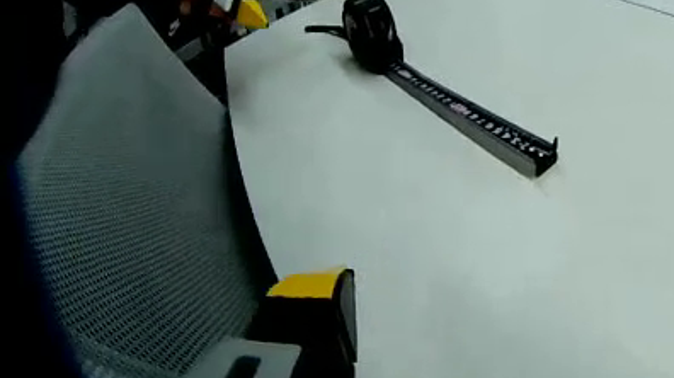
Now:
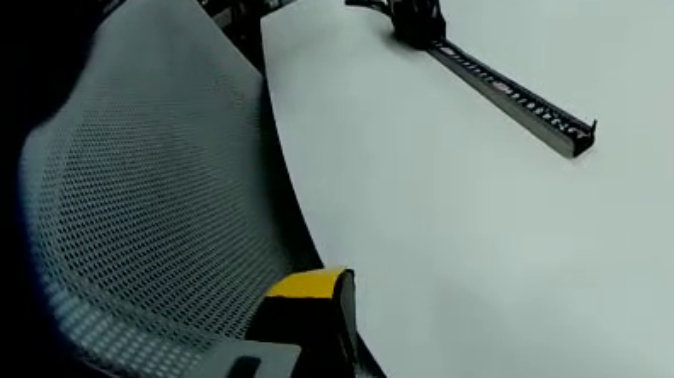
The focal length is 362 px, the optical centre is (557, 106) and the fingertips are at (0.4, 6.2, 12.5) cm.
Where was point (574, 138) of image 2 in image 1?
[535, 157]
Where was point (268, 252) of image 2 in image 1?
[233, 287]
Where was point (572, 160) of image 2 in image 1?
[535, 180]
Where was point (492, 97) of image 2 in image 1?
[451, 120]
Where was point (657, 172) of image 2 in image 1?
[627, 186]
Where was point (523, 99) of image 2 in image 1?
[482, 120]
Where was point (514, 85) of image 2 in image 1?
[473, 106]
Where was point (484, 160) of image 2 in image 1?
[443, 185]
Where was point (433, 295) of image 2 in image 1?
[407, 313]
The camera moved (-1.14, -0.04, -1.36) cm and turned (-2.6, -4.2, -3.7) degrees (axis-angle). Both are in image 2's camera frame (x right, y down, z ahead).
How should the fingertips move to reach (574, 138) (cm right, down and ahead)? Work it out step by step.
In image 1: (535, 157)
Lens distortion: small
Without the rotation = (535, 157) rotated by (2.6, 4.2, 3.7) degrees = (559, 140)
Parallax in x = 559 - 574 = -15 px
Pixels from centre = 559 - 557 = 2 px
Depth = (focal length · move right - pixels from centre · move ahead) / parallax = (362 · (-1.14) - 2 · (-1.36)) / (-15) = (-412.68 - (-2.72)) / (-15) = -409.96 / (-15) = 27.3 cm
Right of the camera = (x - centre x) · depth / focal length = (574 - 557) · 27.3 / 362 = 1.3 cm
Down from the camera = (y - centre y) · depth / focal length = (138 - 106) · 27.3 / 362 = 2.4 cm
Offset = (right, down, depth) - fingertips = (1.3, 2.4, 27.3) - (0.4, 6.2, 12.5) = (0.9, -3.8, 14.8) cm
Is that point where the fingertips would close? no
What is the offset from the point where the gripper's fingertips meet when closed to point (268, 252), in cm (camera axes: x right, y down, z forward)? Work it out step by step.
In image 1: (233, 287)
Lens distortion: too large to triangulate
Depth by eye ≈ 20.4 cm
Right of the camera ≈ -23.5 cm
Down from the camera ≈ 11.9 cm
Offset = (right, down, depth) - fingertips = (-23.5, 11.9, 20.4) - (0.4, 6.2, 12.5) = (-23.9, 5.7, 7.9) cm
Is that point where the fingertips would close? no
